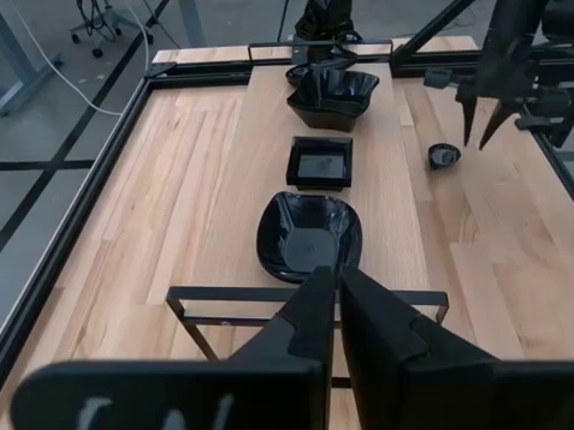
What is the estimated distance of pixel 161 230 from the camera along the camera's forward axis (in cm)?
57.1

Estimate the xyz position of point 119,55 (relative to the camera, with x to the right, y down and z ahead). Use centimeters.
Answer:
(-122.8, -117.4, 291.5)

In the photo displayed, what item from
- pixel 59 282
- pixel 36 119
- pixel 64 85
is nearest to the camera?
pixel 59 282

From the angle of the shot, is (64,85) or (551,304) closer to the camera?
(551,304)

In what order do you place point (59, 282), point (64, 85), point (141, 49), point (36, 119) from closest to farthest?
point (59, 282)
point (36, 119)
point (64, 85)
point (141, 49)

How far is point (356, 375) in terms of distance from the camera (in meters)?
0.088

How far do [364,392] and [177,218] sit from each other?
1.753 ft

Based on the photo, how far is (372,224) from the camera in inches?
13.82

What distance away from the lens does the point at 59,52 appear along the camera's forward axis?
302.8cm

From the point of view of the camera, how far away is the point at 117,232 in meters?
0.576

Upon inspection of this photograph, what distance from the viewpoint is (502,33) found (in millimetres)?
469

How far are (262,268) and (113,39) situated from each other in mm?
3404

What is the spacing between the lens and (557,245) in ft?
1.625

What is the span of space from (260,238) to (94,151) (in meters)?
2.137

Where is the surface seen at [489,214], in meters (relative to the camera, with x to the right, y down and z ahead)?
(0.288, -0.001, 0.541)

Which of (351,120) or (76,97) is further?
(76,97)

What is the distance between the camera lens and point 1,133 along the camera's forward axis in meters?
2.353

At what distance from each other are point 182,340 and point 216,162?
31.7 cm

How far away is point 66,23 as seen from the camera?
11.076 feet

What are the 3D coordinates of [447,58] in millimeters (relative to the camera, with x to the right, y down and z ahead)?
(341, -334, 814)

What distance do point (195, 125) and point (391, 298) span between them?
0.714 metres

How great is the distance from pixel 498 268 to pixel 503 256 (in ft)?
0.070
